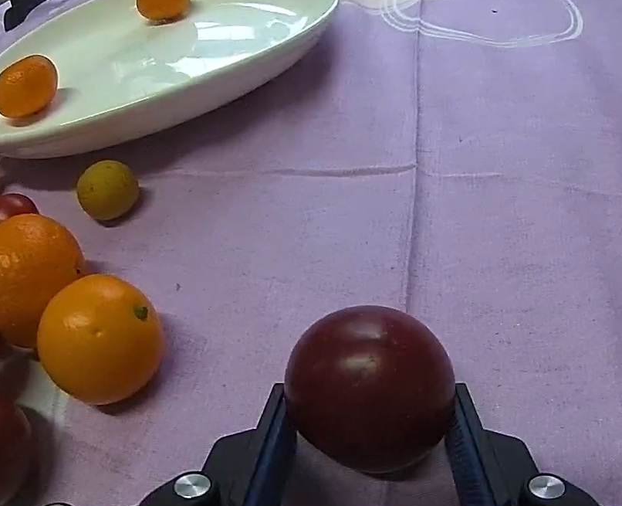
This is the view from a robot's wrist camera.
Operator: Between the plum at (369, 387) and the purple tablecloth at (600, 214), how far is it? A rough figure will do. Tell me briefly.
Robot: Approximately 13 centimeters.
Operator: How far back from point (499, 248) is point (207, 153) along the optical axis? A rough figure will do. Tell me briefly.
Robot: My estimate is 6 centimeters.
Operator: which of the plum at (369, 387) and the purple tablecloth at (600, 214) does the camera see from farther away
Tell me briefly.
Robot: It would be the purple tablecloth.
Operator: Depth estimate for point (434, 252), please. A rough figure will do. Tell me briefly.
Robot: It's about 16 centimeters away.
